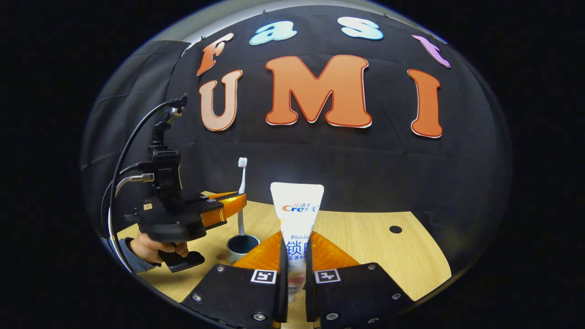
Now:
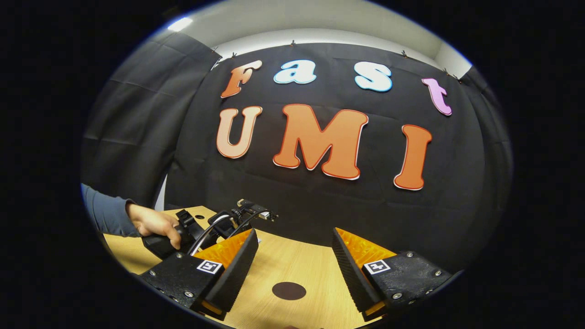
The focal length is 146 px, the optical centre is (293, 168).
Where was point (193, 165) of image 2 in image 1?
[184, 150]
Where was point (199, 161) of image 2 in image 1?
[190, 145]
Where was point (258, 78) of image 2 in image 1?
[233, 47]
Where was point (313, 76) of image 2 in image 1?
[294, 32]
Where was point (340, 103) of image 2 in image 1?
[331, 50]
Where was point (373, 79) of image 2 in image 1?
[362, 29]
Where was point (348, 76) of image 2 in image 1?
[333, 27]
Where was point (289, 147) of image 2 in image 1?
[282, 101]
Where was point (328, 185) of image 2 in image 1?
[337, 138]
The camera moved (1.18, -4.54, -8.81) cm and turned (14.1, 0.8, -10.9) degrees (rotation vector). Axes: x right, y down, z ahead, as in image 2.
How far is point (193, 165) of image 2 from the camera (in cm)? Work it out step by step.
In image 1: (184, 150)
Lens distortion: too large to triangulate
Estimated depth ≈ 75.9 cm
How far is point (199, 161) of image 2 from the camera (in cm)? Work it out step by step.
In image 1: (190, 145)
Lens distortion: too large to triangulate
Estimated depth ≈ 76.3 cm
